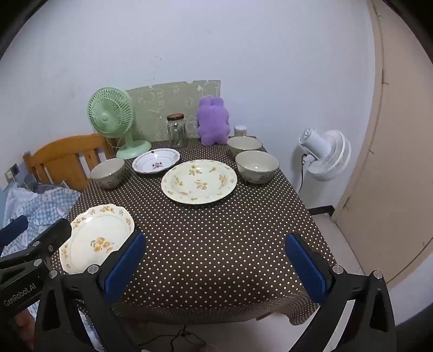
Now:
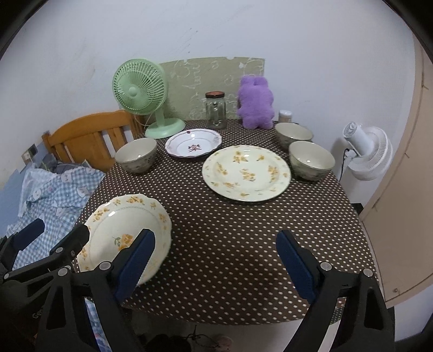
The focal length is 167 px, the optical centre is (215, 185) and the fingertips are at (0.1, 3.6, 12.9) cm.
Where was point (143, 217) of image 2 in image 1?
[113, 223]
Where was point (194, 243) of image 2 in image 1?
[154, 240]
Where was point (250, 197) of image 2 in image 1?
[198, 200]
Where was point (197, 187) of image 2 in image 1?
[158, 197]
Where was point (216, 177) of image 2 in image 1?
[173, 188]
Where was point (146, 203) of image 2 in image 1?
[116, 211]
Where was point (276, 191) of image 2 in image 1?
[222, 194]
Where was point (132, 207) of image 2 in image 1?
[104, 216]
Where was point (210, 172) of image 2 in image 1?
[167, 184]
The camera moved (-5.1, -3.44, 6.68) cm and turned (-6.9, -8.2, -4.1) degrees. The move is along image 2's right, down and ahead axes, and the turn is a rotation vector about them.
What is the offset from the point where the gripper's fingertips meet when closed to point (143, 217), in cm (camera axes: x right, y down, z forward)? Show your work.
Match in image 1: (113, 223)
Lens distortion: too large to triangulate
Depth by eye ≈ 31.5 cm
Right of the camera ≈ -14.8 cm
Down from the camera ≈ 6.5 cm
Offset = (right, down, depth) - fingertips = (-14.8, 6.5, 31.5) - (0.1, 3.6, 12.9) = (-14.9, 2.9, 18.6) cm
Between the fingers? no
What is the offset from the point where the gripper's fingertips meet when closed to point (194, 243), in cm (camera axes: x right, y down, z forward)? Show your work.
Match in image 1: (154, 240)
Lens distortion: too large to triangulate
Depth by eye ≈ 28.7 cm
Right of the camera ≈ -3.8 cm
Down from the camera ≈ 10.5 cm
Offset = (right, down, depth) - fingertips = (-3.8, 10.5, 28.7) - (0.1, 3.6, 12.9) = (-3.9, 6.9, 15.8) cm
Between the fingers? no
